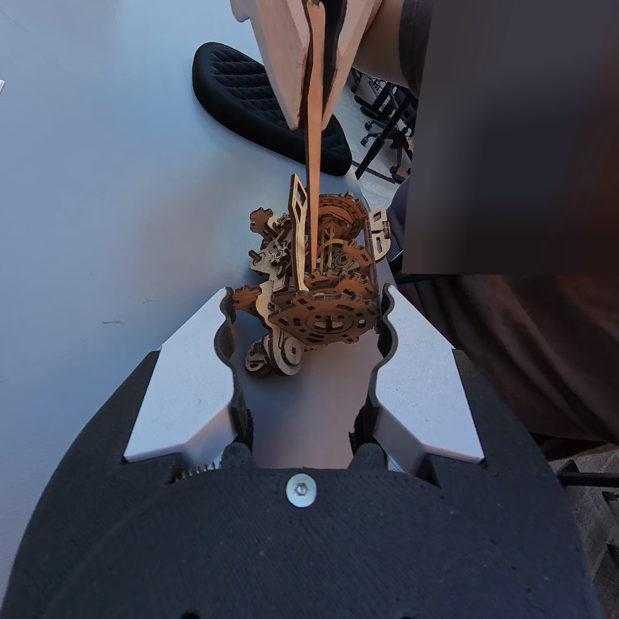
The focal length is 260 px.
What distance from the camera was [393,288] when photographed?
12.4 cm

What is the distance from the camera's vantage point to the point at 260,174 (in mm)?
239

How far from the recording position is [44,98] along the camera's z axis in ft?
0.52

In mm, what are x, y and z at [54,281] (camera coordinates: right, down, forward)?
(-120, -13, 122)

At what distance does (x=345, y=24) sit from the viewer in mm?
97

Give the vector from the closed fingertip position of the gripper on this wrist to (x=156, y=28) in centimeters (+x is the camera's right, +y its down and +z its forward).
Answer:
(-14.9, -26.0, 10.1)

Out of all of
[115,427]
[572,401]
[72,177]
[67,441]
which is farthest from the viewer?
[572,401]

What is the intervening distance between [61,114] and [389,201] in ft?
7.55

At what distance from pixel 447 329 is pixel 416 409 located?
23.4 cm

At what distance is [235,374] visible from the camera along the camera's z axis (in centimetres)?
8.0

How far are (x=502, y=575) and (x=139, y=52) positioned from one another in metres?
0.37

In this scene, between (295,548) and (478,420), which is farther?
(478,420)

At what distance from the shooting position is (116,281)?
0.14 m

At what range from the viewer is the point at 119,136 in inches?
6.95

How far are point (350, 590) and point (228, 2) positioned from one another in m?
0.60

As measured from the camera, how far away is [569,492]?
60.99 inches

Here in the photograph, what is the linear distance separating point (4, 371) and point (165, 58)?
293 mm

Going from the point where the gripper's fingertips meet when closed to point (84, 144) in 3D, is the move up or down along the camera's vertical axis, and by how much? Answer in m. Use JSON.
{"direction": "up", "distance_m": 0.088}

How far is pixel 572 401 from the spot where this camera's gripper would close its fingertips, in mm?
234

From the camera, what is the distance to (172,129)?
20.5cm

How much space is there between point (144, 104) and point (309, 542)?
0.28 meters

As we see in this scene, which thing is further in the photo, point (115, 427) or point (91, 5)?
point (91, 5)

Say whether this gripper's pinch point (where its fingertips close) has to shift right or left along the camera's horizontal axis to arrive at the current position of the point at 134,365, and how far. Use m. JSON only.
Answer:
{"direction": "left", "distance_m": 0.083}

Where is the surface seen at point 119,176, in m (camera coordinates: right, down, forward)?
(-0.119, -0.084, 0.163)

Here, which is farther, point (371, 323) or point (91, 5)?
point (91, 5)

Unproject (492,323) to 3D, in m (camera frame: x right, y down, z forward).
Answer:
(0.161, 0.012, 0.229)

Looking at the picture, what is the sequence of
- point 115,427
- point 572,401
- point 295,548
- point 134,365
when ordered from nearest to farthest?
1. point 295,548
2. point 115,427
3. point 134,365
4. point 572,401
